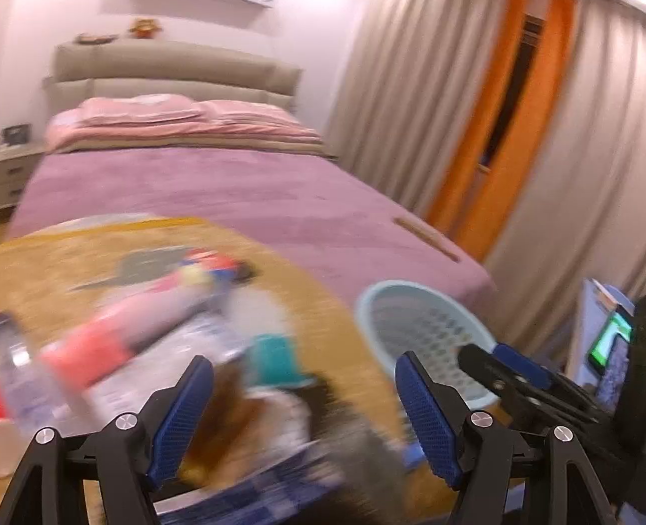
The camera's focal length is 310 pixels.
**Question:** Say the depth of the purple cover located at x=206, y=194. (Unit: millimeters)
**Answer:** Around 1012 mm.

**Question:** Say the depth of the teal cup located at x=273, y=357. (Unit: millimeters)
**Answer:** Around 261 mm.

**Question:** Say the depth of the point at x=125, y=371. (Unit: millimeters)
**Answer:** Around 187 mm.

**Question:** Say the depth of the point at x=446, y=153. (Unit: millimeters)
**Answer:** Around 1851 mm.

